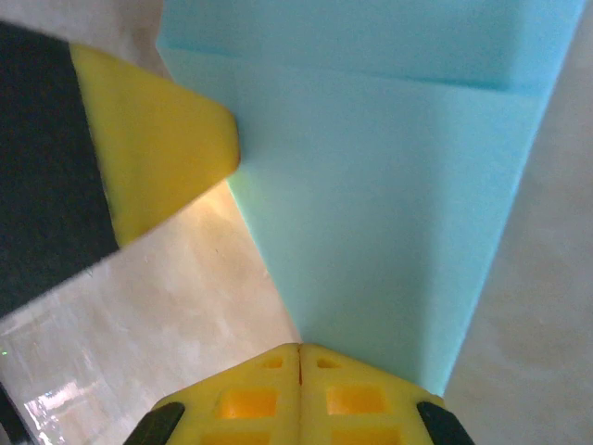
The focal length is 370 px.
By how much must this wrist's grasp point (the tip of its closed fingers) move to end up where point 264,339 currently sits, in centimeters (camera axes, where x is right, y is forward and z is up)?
(-1.0, 0.9, 0.3)

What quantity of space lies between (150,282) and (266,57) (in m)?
0.089

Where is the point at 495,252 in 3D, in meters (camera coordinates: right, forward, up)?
(0.035, 0.064, -0.005)

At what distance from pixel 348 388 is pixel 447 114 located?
54 mm

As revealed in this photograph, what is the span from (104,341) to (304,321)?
11.9cm

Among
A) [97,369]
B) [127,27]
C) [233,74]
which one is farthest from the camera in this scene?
[97,369]

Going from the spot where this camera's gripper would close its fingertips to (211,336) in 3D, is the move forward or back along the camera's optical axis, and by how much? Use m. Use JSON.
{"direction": "forward", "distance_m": 0.023}

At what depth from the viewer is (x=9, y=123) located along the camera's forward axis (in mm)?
54

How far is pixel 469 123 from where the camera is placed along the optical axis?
0.063 metres

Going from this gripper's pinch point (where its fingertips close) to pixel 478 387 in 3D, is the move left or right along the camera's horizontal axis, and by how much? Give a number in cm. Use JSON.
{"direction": "right", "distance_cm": 3.5}

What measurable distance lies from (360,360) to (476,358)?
0.084 ft

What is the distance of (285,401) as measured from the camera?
6.4cm

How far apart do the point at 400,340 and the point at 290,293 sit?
0.097ft

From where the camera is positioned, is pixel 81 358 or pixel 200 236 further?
pixel 81 358

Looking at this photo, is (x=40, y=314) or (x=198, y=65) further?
(x=40, y=314)

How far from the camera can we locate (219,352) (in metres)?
0.116

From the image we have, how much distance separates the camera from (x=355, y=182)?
0.078 metres

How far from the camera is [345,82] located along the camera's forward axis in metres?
0.075

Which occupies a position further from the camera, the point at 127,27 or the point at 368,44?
the point at 127,27

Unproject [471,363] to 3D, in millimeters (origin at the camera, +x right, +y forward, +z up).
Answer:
(34, 70, -27)

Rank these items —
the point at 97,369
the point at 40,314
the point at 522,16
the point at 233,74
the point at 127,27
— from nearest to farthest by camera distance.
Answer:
1. the point at 522,16
2. the point at 233,74
3. the point at 127,27
4. the point at 97,369
5. the point at 40,314

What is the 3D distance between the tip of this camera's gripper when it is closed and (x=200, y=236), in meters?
0.047

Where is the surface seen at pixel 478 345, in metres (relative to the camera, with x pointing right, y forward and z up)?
(0.035, 0.069, -0.023)

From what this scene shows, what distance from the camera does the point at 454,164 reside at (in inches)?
2.57

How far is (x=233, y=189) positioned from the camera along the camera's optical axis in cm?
9.9

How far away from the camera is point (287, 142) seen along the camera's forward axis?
0.085 m

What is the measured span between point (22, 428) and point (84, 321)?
180 mm
